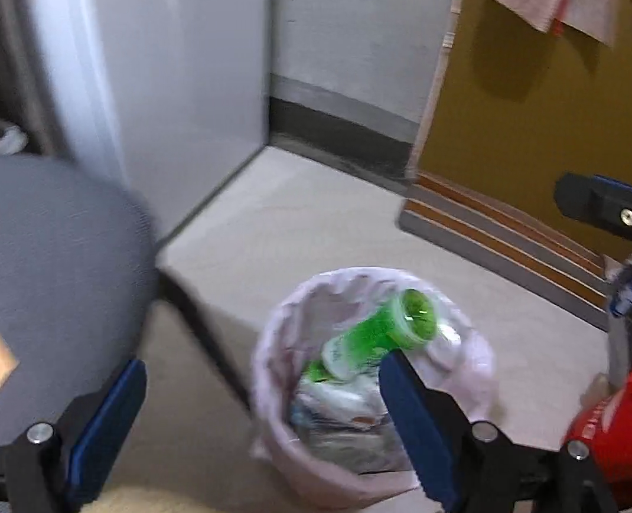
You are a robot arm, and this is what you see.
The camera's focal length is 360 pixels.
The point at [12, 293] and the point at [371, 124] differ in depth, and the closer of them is the point at [12, 293].
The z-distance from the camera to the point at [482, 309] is 77.8 cm.
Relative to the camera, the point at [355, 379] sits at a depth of 46.4 cm.
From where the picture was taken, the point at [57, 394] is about 12.9 cm away.
